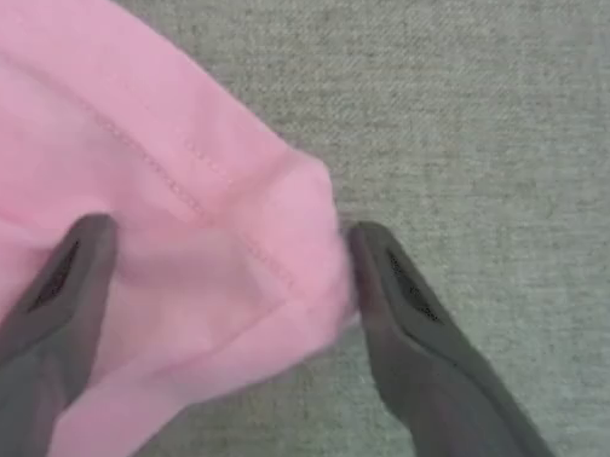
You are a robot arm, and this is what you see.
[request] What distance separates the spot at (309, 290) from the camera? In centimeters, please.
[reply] About 9.5 cm
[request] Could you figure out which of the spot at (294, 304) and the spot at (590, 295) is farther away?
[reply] The spot at (590, 295)
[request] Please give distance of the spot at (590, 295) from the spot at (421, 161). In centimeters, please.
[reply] About 3.8 cm
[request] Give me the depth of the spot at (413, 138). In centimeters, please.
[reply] About 10.9 cm
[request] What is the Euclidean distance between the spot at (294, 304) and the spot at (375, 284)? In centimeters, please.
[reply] About 1.2 cm
